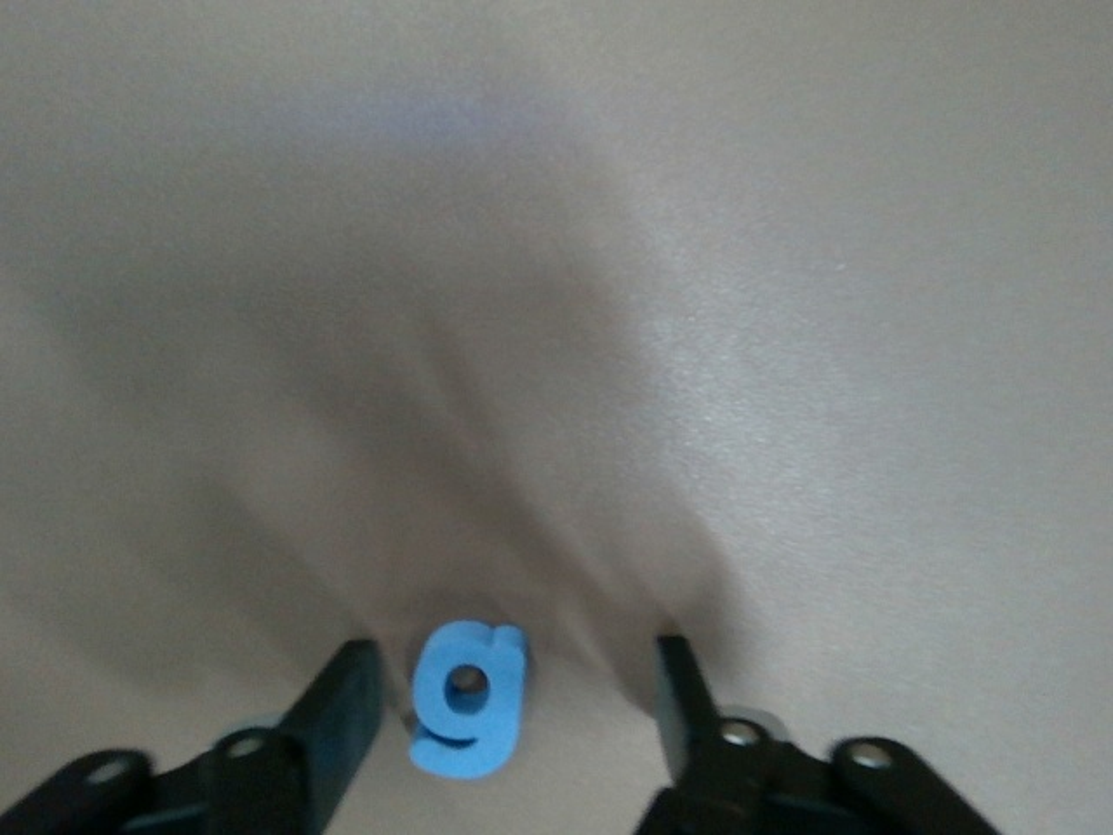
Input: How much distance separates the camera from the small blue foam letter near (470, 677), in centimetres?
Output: It's 14.8 cm away.
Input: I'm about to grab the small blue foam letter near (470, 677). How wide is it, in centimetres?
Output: My estimate is 2.3 cm.
